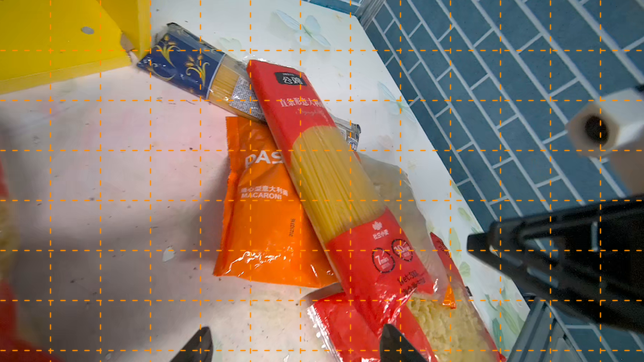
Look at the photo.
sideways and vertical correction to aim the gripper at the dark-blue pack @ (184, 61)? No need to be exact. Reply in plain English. 12 centimeters left and 10 centimeters up to line up with the dark-blue pack @ (184, 61).
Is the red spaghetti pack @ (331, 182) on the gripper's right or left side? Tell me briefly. Going by the photo, right.
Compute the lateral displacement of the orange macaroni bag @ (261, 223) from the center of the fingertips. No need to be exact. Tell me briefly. 3 centimeters left or so.
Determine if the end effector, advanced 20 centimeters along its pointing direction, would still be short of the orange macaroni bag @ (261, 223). no
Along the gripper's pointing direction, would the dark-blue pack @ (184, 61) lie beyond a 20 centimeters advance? yes
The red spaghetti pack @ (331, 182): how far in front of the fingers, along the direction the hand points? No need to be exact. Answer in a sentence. That'd be 14 centimeters.
